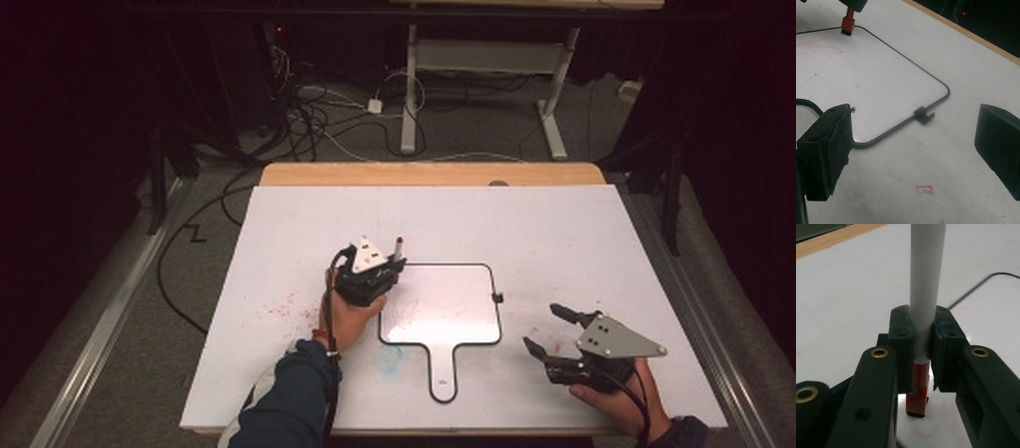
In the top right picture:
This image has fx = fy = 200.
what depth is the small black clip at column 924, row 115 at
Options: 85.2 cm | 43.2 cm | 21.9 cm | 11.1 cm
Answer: 21.9 cm
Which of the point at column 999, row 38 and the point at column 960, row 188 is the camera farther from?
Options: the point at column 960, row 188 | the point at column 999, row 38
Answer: the point at column 999, row 38
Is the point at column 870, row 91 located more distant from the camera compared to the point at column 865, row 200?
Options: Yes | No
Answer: Yes
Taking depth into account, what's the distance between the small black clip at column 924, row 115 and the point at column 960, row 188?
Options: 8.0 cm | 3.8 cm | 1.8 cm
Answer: 8.0 cm
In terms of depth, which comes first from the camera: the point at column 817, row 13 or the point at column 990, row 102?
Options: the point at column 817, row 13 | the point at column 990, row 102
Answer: the point at column 990, row 102
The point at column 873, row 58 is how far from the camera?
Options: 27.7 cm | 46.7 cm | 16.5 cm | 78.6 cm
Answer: 27.7 cm
